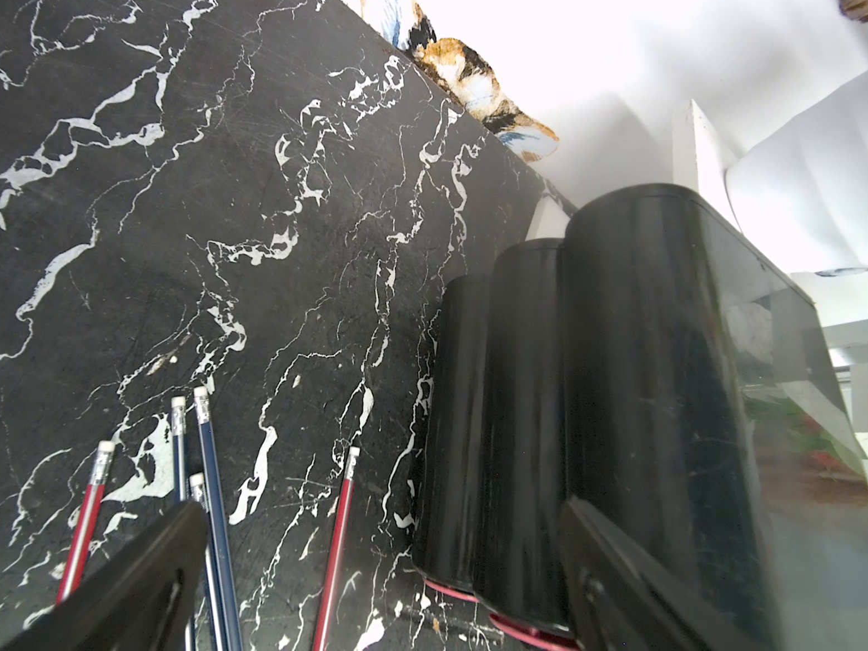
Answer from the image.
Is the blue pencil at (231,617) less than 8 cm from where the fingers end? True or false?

false

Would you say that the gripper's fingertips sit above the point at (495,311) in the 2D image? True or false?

false

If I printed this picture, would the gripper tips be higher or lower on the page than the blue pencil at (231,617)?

higher

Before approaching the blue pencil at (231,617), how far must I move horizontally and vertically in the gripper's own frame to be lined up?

8.0 cm to the left / 13.4 cm down

